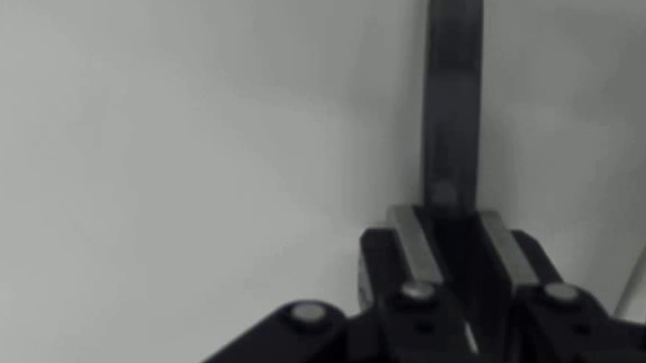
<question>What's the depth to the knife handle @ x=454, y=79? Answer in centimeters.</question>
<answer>15.7 centimeters</answer>
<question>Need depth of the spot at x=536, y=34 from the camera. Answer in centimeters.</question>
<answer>16.4 centimeters</answer>
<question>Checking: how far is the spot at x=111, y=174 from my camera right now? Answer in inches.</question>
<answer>6.7 inches</answer>
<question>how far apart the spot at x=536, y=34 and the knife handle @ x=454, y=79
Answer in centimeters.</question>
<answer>2.2 centimeters</answer>
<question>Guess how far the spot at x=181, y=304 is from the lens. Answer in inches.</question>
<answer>7.1 inches</answer>
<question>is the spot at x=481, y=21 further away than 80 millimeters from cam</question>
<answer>Yes</answer>
